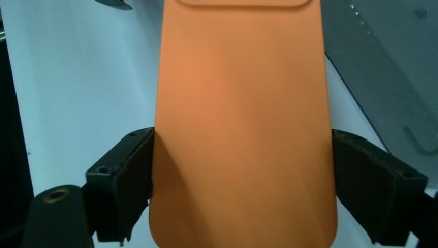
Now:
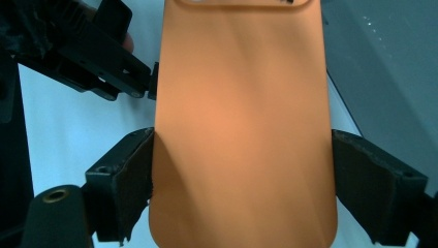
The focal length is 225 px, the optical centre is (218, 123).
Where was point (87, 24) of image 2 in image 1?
moved
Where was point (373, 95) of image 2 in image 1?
[347, 37]
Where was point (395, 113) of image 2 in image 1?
[368, 52]
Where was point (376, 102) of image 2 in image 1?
[350, 43]
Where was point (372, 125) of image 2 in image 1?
[347, 63]
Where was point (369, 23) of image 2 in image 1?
out of view
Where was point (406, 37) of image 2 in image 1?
out of view
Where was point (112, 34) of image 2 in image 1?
out of view
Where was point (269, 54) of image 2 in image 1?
out of view
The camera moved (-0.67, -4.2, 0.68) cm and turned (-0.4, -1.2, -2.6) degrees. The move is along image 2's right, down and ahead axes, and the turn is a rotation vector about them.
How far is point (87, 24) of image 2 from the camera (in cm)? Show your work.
Match in image 1: it moved, so can't triangulate
Estimated depth ≈ 10.5 cm
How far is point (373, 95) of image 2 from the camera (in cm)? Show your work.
Match in image 1: (347, 37)
Lens distortion: small
With the camera's turn undone = (347, 37) rotated by (0.4, 1.2, 2.6) degrees = (358, 40)
Shift in y = 40 − 95 = -55 px
Pixels from centre = 40 − 123 = -83 px
Depth = (focal length × move down − pixels from centre × move ahead) ÷ shift = (225 × (-4.2) − (-83) × 0.68) ÷ (-55) = (-945 − (-56.44)) ÷ (-55) = -888.56 ÷ (-55) = 16.2 cm
